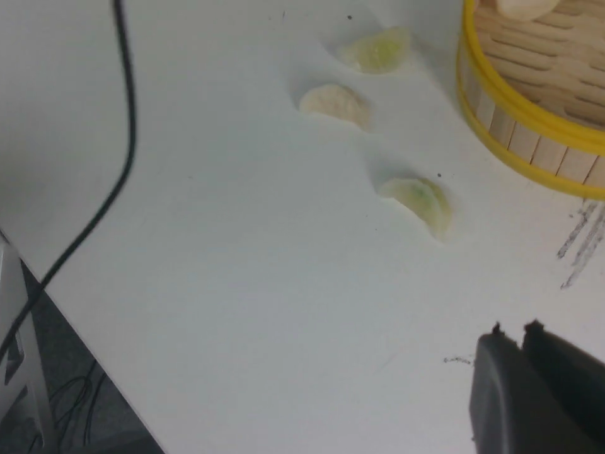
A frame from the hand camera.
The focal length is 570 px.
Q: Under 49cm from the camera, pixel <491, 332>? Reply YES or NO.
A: YES
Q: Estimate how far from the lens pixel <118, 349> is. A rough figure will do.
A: 43cm
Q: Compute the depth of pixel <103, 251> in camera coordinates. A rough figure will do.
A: 47cm
